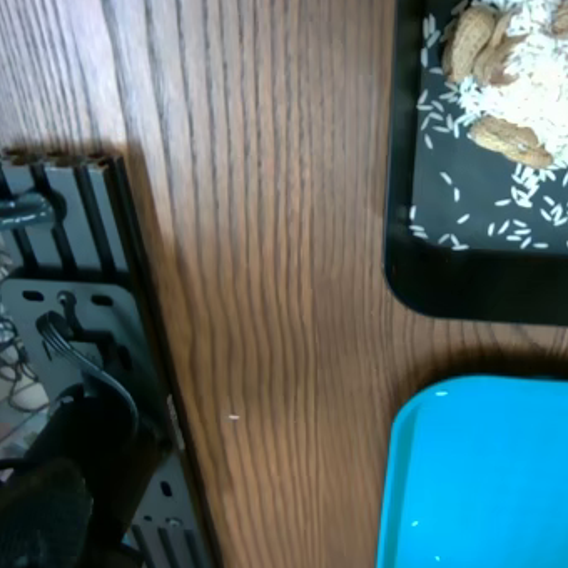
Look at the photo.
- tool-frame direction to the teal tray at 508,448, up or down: down
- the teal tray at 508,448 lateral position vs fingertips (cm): right 9.6
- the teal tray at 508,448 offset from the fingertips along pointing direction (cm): 17.5
